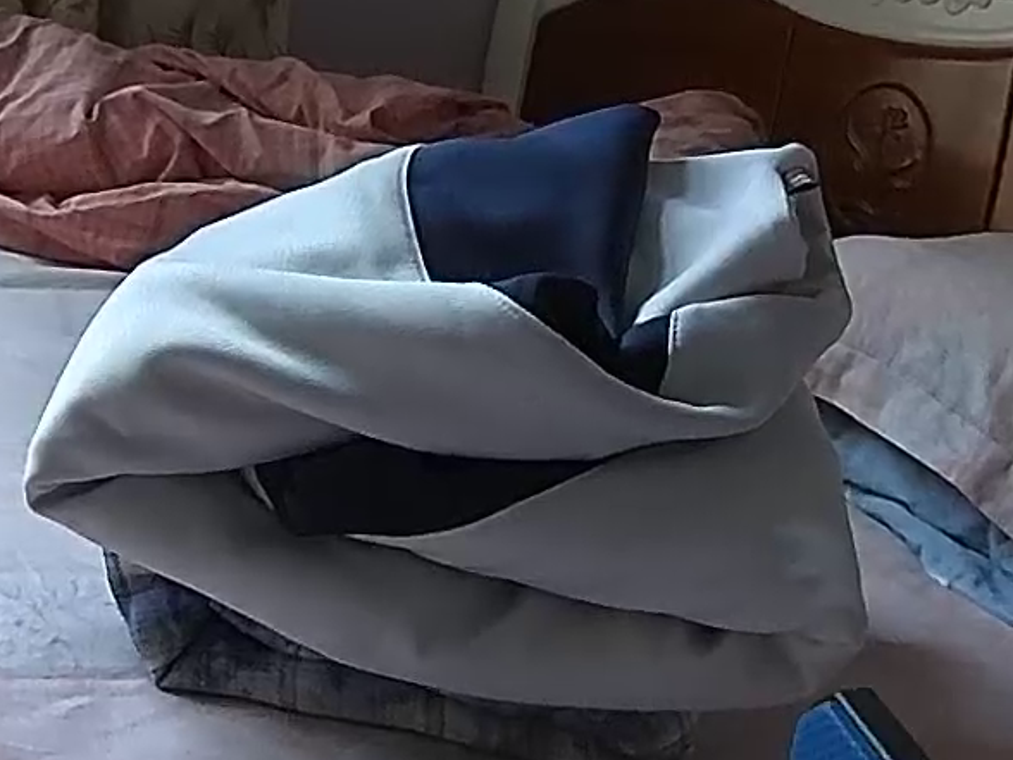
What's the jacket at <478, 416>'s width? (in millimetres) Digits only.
208
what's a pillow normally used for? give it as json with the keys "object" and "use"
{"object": "pillow", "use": "resting your head on while sleeping"}
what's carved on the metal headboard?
it's wooden, with an oval carving
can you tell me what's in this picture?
a bundled pale grey and navy piece of clothing sits on top of a checked fabric item on a bed, with a reddish crumpled cover and a wooden headboard behind it.
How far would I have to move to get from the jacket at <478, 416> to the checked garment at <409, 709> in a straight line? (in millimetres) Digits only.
96
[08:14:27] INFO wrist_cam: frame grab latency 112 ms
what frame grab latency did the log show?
the log showed a frame grab latency of 112 ms.
